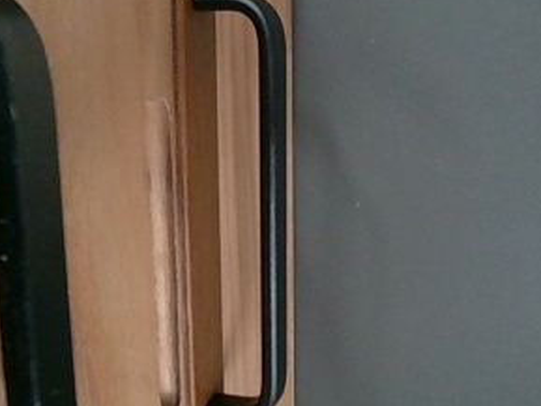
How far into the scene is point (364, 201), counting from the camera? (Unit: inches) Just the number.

15.5

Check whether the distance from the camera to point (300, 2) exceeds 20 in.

No.

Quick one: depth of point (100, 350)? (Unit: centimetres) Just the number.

20.7

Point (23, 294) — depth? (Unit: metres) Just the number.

0.119

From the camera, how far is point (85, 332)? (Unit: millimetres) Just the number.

198

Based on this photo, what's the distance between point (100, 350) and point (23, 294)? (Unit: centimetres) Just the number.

9.2

